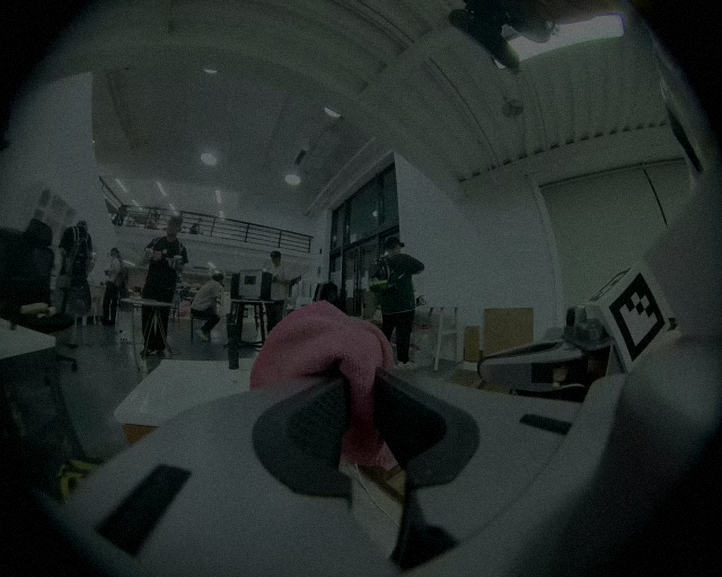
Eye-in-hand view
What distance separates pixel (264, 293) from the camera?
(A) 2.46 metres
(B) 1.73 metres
A

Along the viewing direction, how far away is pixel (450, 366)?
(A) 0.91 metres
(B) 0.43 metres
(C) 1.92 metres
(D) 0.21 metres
C

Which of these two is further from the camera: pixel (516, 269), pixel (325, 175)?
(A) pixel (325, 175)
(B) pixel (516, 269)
A

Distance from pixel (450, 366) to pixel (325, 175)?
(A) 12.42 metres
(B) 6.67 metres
B

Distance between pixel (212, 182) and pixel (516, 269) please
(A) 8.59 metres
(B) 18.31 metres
A

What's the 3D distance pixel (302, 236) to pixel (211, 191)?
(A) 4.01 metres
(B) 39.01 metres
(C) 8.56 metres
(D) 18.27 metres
A

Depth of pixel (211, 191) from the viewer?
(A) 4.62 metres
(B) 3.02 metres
A

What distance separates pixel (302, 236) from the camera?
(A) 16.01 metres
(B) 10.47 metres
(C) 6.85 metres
C

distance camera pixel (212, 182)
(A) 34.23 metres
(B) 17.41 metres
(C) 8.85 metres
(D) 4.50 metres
D

